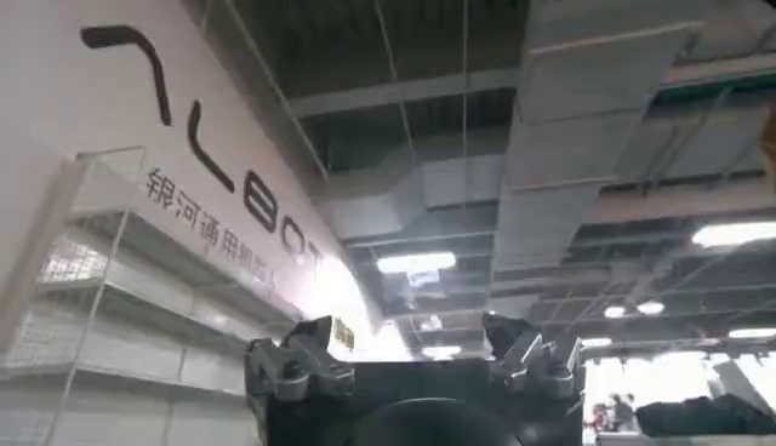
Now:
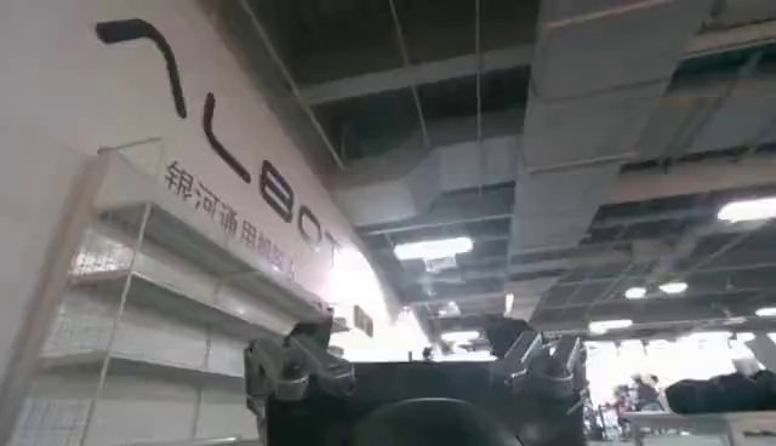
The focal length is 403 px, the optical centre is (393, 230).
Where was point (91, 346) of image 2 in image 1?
[57, 356]
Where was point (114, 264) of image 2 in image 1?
[87, 273]
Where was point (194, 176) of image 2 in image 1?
[176, 184]
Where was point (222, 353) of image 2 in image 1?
[197, 365]
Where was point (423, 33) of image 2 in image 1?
[412, 51]
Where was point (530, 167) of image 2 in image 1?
[513, 187]
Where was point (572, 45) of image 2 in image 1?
[555, 71]
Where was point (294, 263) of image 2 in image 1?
[275, 274]
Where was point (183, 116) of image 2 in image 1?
[167, 124]
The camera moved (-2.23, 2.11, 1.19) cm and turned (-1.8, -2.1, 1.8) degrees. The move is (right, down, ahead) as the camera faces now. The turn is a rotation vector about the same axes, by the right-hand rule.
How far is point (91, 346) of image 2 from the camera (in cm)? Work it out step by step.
Match in image 1: (57, 356)
Lens distortion: small
With the camera's turn undone = (57, 356) rotated by (1.8, 2.1, -1.8) degrees = (88, 349)
Shift in x = 88 - 91 = -3 px, too small to triangulate
Depth ≈ 174.0 cm
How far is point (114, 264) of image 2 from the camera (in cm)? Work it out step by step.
Match in image 1: (87, 273)
Lens distortion: small
With the camera's turn undone = (87, 273) rotated by (1.8, 2.1, -1.8) degrees = (112, 268)
Shift in y = 268 - 264 = 4 px, too small to triangulate
Depth ≈ 190.4 cm
